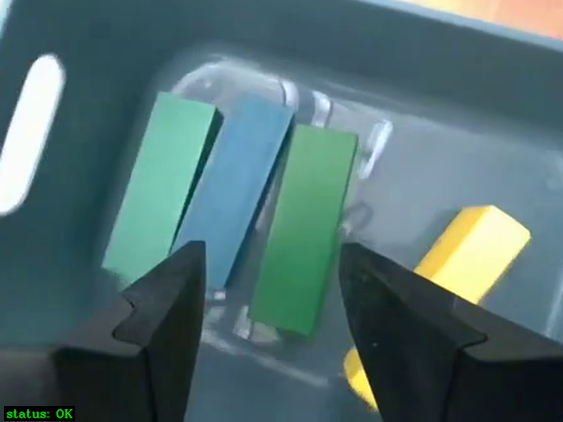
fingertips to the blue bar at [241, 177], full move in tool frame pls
0.3in left, 0.2in up, 2.4in forward.
